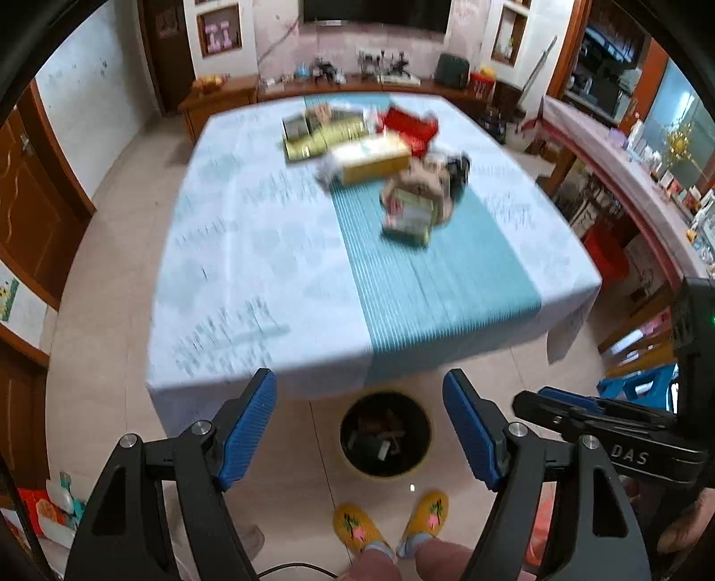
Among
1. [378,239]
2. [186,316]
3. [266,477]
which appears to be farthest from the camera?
[266,477]

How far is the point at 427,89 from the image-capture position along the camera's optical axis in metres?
1.481

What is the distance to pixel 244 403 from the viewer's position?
3.43 inches

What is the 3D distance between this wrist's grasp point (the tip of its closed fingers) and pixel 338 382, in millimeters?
169

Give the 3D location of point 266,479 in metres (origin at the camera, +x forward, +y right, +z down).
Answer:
(0.703, -0.284, 0.557)

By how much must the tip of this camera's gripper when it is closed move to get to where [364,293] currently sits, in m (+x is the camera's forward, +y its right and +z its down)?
(0.152, 0.009, -0.044)

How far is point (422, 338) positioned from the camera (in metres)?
0.265

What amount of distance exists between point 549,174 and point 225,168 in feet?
8.072

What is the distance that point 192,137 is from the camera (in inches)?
50.60

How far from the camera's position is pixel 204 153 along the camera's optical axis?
1.372 feet

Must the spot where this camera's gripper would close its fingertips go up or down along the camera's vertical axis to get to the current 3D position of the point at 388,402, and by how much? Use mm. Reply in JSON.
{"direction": "down", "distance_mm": 248}

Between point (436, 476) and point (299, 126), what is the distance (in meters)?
0.987

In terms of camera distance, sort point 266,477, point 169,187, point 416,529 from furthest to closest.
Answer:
point 169,187, point 266,477, point 416,529

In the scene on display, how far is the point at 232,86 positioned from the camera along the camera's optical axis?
1.160 m

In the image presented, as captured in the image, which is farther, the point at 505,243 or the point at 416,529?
the point at 416,529

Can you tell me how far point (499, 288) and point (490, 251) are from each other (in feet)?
0.182

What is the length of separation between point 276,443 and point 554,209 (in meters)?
0.954

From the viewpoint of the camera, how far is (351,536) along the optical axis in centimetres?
58.8

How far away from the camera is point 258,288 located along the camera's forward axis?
0.278 m

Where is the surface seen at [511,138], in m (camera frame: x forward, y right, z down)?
(1.728, 1.293, -1.369)

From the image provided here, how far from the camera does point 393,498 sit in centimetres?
69.3

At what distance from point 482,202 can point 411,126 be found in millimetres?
176

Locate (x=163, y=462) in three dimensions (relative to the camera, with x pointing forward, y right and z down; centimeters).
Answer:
(5.8, -5.9, 4.9)

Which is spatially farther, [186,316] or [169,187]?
[169,187]

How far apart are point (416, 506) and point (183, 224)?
0.937 m

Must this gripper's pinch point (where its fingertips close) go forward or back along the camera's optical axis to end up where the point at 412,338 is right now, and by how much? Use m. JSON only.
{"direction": "forward", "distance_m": 0.132}

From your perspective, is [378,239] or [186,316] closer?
[186,316]
